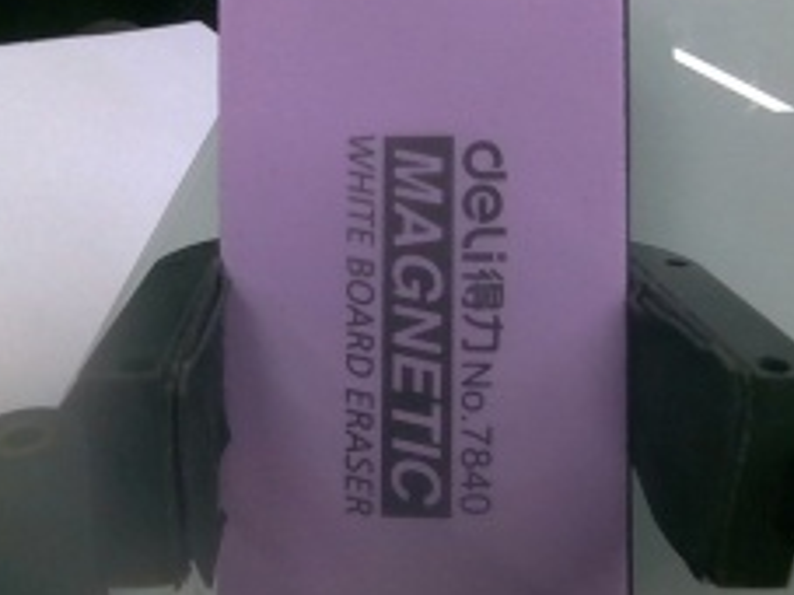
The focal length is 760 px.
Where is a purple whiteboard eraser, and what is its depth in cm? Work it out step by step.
Pixel: (424, 117)
Edges: (229, 273), (624, 273)
Size in the image = 624 - 229 = 395 px
Real size: about 4.5 cm
Depth = focal length * real size / size in the image = 760 * 4.5 / 395 = 8.7 cm
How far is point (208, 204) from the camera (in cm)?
14.9
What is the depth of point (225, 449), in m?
0.089
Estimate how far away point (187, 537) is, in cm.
7.4
